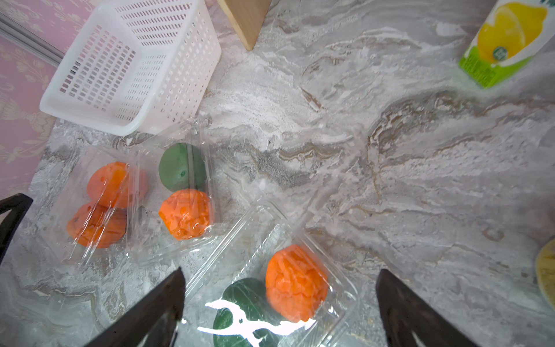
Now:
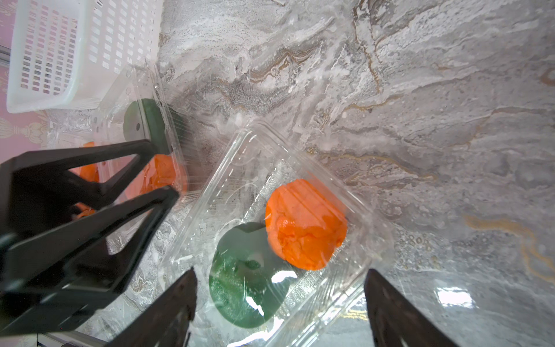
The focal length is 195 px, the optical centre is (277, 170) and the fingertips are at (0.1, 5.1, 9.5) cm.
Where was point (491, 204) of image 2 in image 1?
[448, 314]
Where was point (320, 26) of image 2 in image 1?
[342, 138]
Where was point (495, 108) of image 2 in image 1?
[455, 242]
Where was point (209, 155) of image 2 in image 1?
[228, 205]
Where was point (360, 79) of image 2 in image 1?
[366, 188]
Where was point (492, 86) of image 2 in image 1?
[454, 226]
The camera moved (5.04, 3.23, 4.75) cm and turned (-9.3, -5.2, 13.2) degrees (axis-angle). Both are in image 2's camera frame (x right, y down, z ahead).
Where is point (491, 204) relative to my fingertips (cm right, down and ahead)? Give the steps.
In image 1: (448, 314)
Lens distortion: small, but non-square pixels can throw off triangulation
Depth by eye ≈ 12.9 cm
Right of the camera = (x - centre x) * depth / focal length = (491 - 277) * 12.9 / 195 = 14.2 cm
Down from the camera = (y - centre y) * depth / focal length = (204 - 170) * 12.9 / 195 = 2.2 cm
From the fingertips = (right, down, depth) - fingertips = (14.2, 2.2, 12.9) - (0.1, 5.1, 9.5) = (14.1, -2.9, 3.4) cm
Between the fingers? no
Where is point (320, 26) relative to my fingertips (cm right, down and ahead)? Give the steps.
In image 1: (342, 138)
Lens distortion: small, but non-square pixels can throw off triangulation
Depth by eye ≈ 19.4 cm
Right of the camera ≈ 4.3 cm
Down from the camera ≈ -13.3 cm
From the fingertips = (right, down, depth) - fingertips = (4.3, -13.3, 19.4) - (0.1, 5.1, 9.5) = (4.2, -18.4, 9.9) cm
Between the fingers? no
